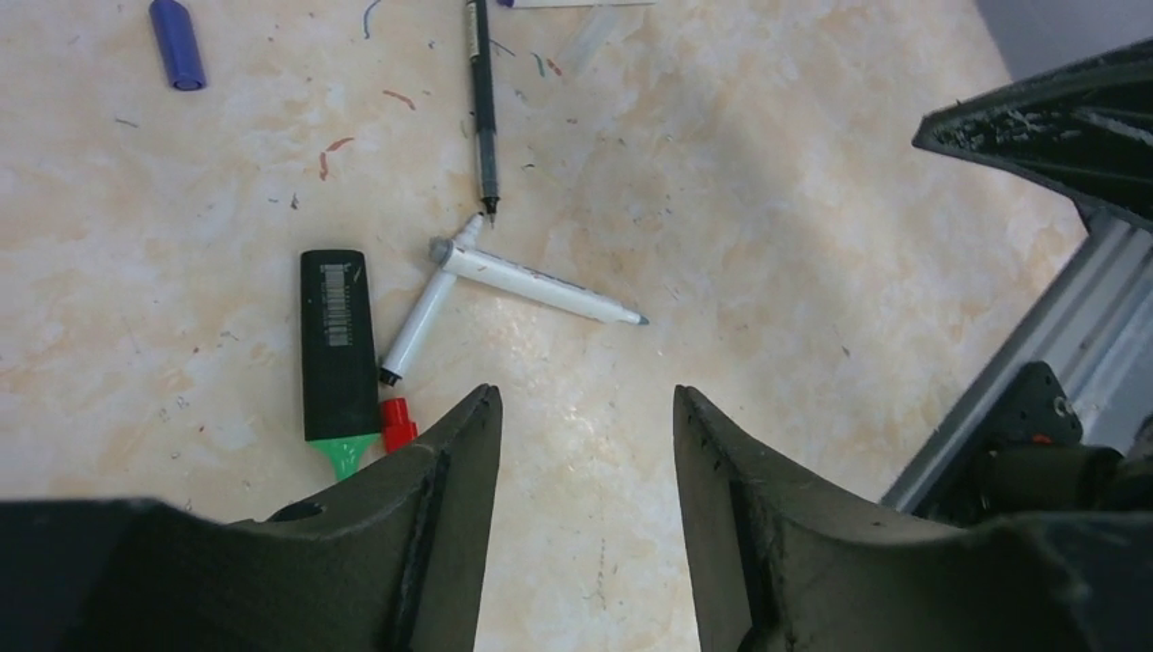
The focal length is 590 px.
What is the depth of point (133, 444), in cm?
20.7
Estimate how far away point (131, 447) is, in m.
0.206
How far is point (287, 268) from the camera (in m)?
0.233
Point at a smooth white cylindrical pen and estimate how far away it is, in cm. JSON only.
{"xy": [469, 264], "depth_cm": 24.4}
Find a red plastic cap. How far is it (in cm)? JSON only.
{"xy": [394, 421], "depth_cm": 23.4}
